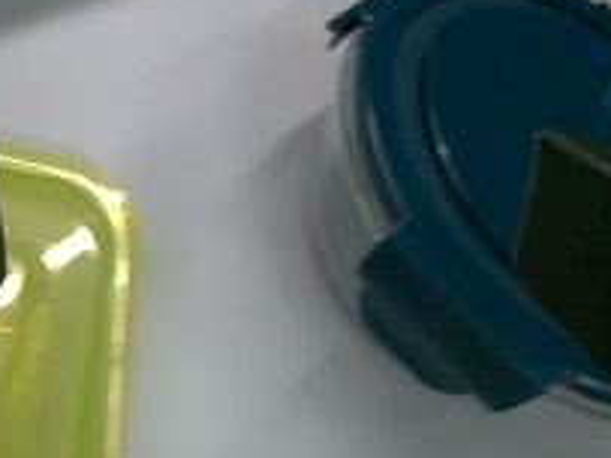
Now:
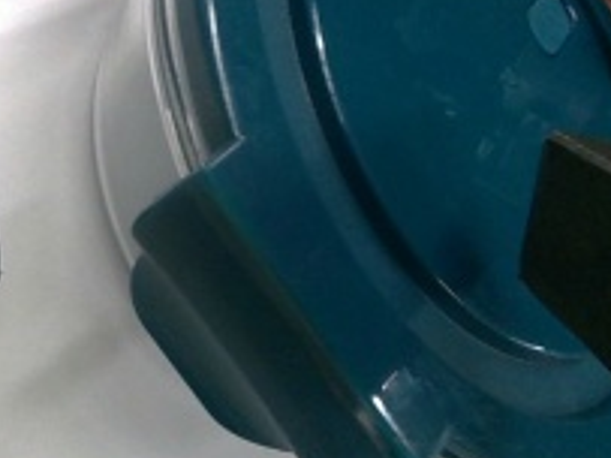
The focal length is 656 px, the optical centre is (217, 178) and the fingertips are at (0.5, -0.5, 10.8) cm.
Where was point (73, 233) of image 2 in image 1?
[308, 289]
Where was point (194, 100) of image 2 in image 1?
[377, 195]
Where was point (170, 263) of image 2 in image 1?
[382, 288]
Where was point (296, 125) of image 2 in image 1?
[439, 206]
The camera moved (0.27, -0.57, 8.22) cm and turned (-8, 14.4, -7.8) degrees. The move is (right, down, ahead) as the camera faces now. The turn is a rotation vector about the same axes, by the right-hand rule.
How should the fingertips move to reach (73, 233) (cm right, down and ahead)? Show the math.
In image 1: (308, 289)
Lens distortion: small
With the camera's turn undone = (308, 289) rotated by (8, -14.4, 7.8) degrees = (133, 196)
Shift in x = 133 - 73 = 60 px
Pixels from centre = 133 - 217 = -84 px
Depth = (focal length * move right - pixels from centre * move ahead) / shift = (656 * 0.27 - (-84) * 8.22) / 60 = (177.12 - (-690.48)) / 60 = 867.6 / 60 = 14.5 cm
Right of the camera = (x - centre x) * depth / focal length = (73 - 217) * 14.5 / 656 = -3.2 cm
Down from the camera = (y - centre y) * depth / focal length = (233 - 178) * 14.5 / 656 = 1.2 cm
From the fingertips = (right, down, depth) - fingertips = (-3.2, 1.2, 14.5) - (0.5, -0.5, 10.8) = (-3.7, 1.7, 3.7) cm
Would closing now pinch that exact spot? no
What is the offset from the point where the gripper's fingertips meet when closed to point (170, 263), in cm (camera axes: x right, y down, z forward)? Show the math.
In image 1: (382, 288)
Lens distortion: small
With the camera's turn undone = (382, 288) rotated by (8, -14.4, 7.8) degrees = (203, 203)
Shift in y = 203 - 263 = -60 px
Pixels from centre = 203 - 178 = 25 px
Depth = (focal length * move down - pixels from centre * move ahead) / shift = (656 * (-0.57) - 25 * 8.22) / (-60) = (-373.92 - 205.5) / (-60) = -579.42 / (-60) = 9.7 cm
Right of the camera = (x - centre x) * depth / focal length = (170 - 217) * 9.7 / 656 = -0.7 cm
Down from the camera = (y - centre y) * depth / focal length = (263 - 178) * 9.7 / 656 = 1.3 cm
From the fingertips = (right, down, depth) - fingertips = (-0.7, 1.3, 9.7) - (0.5, -0.5, 10.8) = (-1.2, 1.8, -1.1) cm
Would closing now pinch that exact spot? maybe
